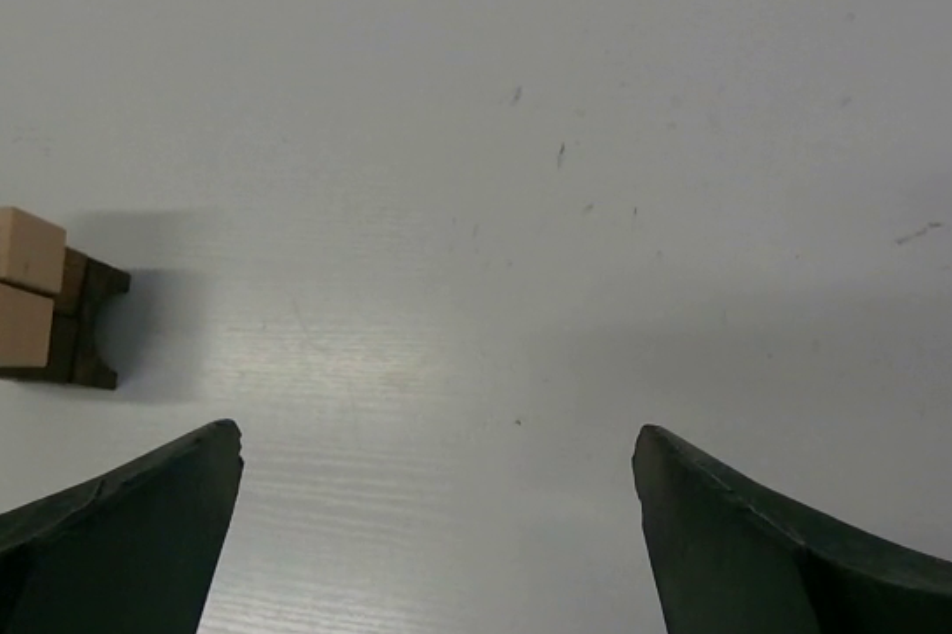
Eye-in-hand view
### How far ahead of the fingertips, in the direction they point, is the plain block at <2, 328>?
(A) 10 cm (B) 16 cm
A

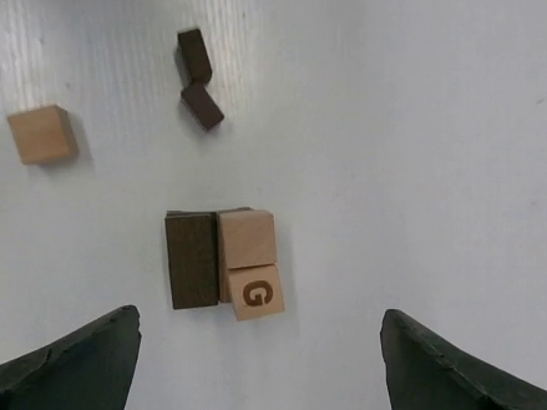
### How far ahead of the fingertips, in the direction they point, is the plain tan cube at <40, 130>?
(A) 33 cm (B) 16 cm
B

